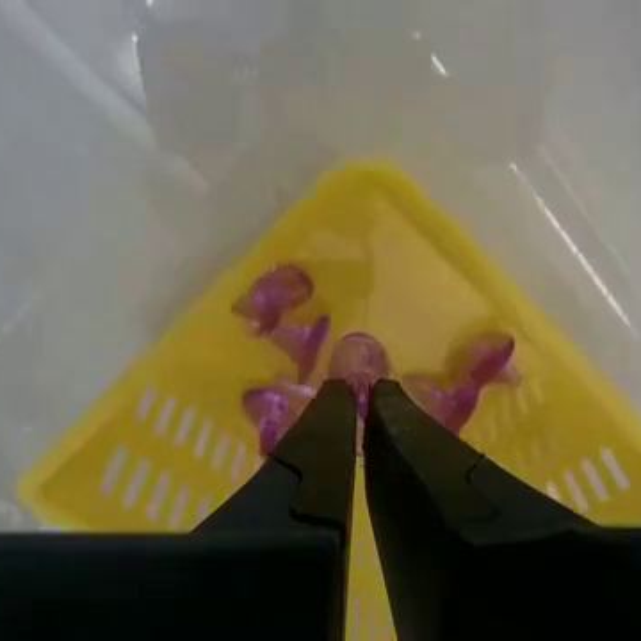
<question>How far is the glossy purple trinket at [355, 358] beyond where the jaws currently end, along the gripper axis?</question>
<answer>About 6.2 cm, forward only.</answer>
